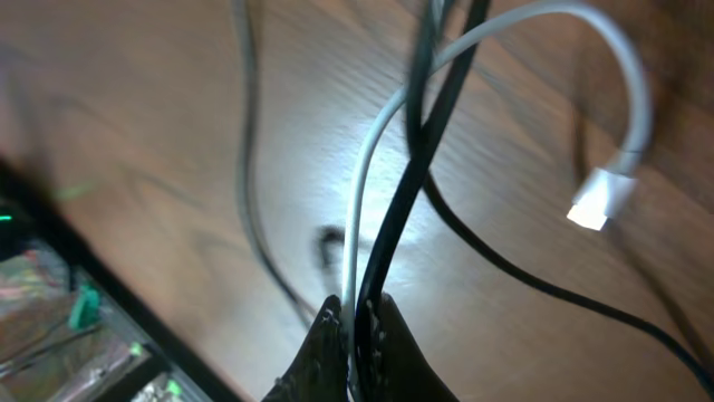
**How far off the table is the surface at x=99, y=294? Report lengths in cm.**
2.0

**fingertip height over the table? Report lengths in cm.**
11.2

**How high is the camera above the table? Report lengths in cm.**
17.5

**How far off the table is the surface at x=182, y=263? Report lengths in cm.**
0.0

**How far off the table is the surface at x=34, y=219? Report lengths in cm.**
1.8

